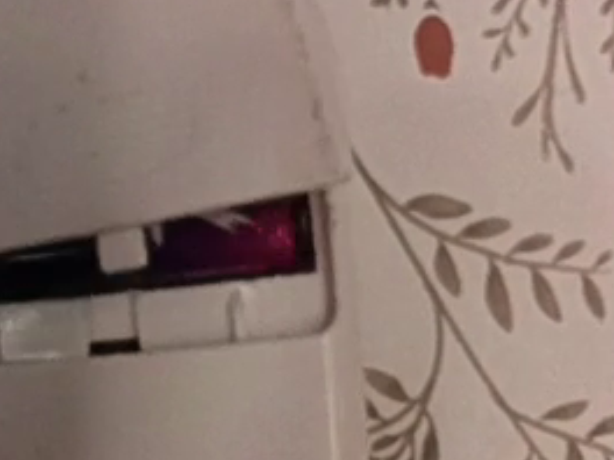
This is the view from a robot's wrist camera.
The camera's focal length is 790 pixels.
Measured from the camera, the point at (326, 277) is 84 mm away.
From the viewpoint of this photo, the point at (236, 42) is 84 mm away.
Checking the point at (26, 193) against the point at (410, 300), the farther from the camera turns out to be the point at (410, 300).
The distance between the lens and the point at (243, 238) is 83 mm.
Looking through the camera, the point at (80, 210) is about 79 mm away.
